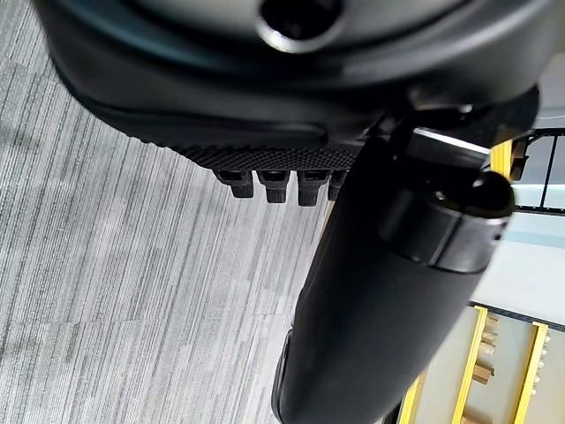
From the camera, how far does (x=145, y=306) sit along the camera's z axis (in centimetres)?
65.2

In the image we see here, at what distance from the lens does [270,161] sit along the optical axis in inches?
3.84

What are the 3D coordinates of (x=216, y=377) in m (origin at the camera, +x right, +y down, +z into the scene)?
(-0.261, 0.498, 0.876)

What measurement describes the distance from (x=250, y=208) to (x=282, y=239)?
21.4cm

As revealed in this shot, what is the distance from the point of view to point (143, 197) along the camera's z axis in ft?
1.976

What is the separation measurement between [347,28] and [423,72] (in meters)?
0.016

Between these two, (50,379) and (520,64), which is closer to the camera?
(520,64)

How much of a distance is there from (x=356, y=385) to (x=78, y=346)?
2.340ft

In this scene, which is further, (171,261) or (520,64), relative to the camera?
(171,261)

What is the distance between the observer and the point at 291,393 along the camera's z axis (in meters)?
0.071

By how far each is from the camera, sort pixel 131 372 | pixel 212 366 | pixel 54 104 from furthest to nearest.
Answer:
pixel 212 366 > pixel 131 372 > pixel 54 104

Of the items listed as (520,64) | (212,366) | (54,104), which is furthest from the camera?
(212,366)

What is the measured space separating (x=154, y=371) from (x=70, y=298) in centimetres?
30.4

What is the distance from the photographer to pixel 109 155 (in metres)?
0.538

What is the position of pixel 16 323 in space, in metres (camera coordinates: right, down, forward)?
(-0.505, 0.177, 0.472)

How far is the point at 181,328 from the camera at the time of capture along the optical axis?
29.16 inches

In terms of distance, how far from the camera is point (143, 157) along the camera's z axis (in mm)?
587

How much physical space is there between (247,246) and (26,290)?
517mm

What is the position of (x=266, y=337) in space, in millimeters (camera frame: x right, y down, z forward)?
(-118, 438, 1036)

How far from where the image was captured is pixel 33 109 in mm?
443

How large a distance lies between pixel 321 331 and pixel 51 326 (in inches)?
26.83

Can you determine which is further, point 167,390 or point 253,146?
point 167,390

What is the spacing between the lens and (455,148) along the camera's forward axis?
55mm
